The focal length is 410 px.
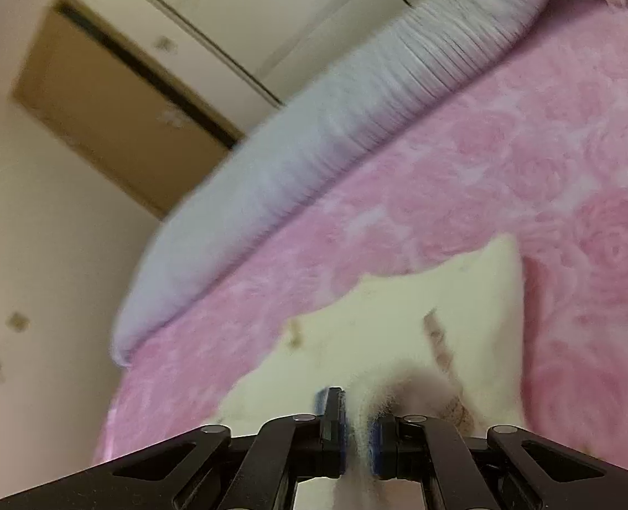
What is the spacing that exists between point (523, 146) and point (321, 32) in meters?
1.815

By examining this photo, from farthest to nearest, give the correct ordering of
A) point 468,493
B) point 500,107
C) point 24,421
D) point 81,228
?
point 81,228, point 24,421, point 500,107, point 468,493

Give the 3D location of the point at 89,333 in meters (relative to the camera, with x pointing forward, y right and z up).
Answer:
(1.868, -1.158, -0.361)

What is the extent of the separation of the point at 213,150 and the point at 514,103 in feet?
6.534

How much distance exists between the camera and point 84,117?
6.675ft

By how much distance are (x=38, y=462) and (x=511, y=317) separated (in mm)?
1939

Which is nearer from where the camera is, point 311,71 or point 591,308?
point 591,308

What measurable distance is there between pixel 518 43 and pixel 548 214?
311mm

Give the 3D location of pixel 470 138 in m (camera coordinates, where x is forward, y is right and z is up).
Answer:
(0.408, 0.163, 0.128)

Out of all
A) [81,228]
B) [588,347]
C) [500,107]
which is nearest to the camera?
[588,347]

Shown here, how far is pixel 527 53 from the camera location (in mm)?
411

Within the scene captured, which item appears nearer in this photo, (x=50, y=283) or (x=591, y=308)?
(x=591, y=308)

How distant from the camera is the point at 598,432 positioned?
158 millimetres

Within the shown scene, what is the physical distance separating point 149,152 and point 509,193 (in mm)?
2231

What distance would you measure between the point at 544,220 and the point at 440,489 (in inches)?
10.59

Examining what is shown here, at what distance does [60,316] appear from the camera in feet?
5.864

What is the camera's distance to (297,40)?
6.148ft

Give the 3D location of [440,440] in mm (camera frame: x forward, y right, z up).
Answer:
(79, 27, -40)

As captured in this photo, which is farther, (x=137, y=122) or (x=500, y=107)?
(x=137, y=122)

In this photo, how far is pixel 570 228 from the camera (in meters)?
0.249

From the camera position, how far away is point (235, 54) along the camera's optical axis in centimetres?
192.9

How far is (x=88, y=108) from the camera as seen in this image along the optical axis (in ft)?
6.561

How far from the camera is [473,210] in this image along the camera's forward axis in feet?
1.119
